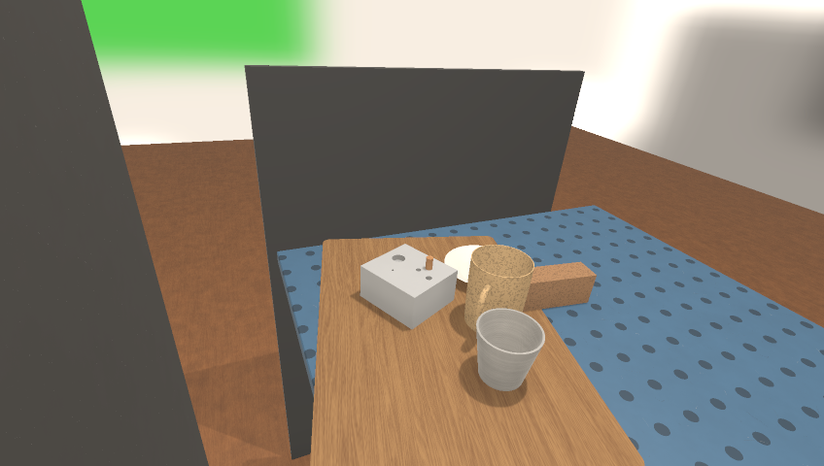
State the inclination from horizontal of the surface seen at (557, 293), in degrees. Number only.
90
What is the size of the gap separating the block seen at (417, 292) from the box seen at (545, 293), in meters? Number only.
0.10
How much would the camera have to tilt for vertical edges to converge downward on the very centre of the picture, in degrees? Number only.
62
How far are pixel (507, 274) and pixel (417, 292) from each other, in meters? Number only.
0.17
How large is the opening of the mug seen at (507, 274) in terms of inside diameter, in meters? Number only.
0.09
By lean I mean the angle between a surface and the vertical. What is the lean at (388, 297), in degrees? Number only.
0
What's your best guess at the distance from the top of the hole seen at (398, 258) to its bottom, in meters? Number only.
0.01
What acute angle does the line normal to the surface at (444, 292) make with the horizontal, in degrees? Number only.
0
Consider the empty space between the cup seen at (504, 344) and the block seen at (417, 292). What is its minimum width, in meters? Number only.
0.11
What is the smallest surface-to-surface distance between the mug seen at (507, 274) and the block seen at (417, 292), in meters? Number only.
0.03
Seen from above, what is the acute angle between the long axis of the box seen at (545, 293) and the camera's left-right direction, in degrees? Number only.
16
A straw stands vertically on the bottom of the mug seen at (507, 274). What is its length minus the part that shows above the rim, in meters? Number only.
0.12
